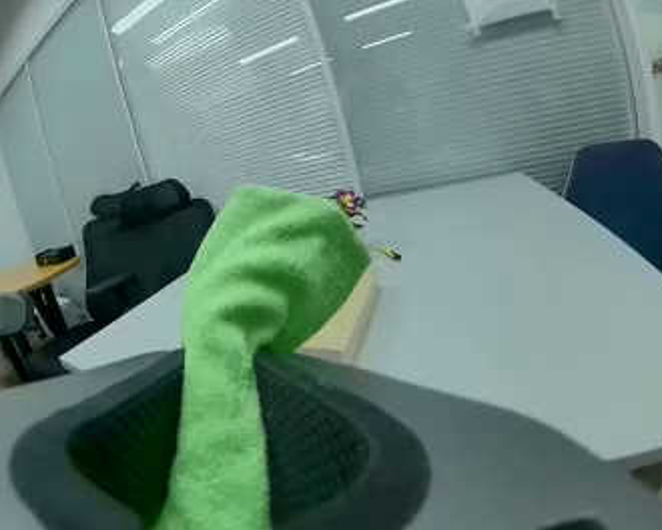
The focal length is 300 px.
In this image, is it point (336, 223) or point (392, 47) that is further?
point (392, 47)

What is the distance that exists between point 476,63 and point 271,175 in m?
0.876

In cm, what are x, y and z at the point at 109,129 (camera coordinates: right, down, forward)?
(-124.6, -76.7, 130.2)

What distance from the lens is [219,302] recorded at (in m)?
0.101

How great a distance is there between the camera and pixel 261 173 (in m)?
1.231

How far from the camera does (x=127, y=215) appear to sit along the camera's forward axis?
3.573ft

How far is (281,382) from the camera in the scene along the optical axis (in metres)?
0.095

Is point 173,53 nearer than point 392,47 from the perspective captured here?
No

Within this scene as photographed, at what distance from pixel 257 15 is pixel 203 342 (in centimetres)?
131.9

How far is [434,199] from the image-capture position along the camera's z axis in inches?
38.87

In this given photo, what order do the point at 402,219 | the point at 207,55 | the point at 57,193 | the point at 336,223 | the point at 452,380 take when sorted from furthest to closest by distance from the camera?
the point at 57,193, the point at 207,55, the point at 402,219, the point at 452,380, the point at 336,223

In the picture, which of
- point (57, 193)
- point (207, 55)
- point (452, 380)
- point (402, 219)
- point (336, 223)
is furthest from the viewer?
point (57, 193)

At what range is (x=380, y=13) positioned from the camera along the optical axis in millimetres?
879

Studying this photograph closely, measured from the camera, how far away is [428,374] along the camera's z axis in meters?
0.361

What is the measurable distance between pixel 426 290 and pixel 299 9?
1.074m

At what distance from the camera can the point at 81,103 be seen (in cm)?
126.6

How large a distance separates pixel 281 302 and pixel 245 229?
0.104 feet

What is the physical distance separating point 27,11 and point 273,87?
2.261 metres

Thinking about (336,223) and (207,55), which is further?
(207,55)

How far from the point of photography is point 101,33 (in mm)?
1035

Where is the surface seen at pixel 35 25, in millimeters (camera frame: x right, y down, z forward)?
(-1999, -1697, 1018)

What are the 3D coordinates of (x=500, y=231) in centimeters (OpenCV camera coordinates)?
(36.3, -5.8, 65.4)

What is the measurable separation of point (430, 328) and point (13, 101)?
10.827 feet
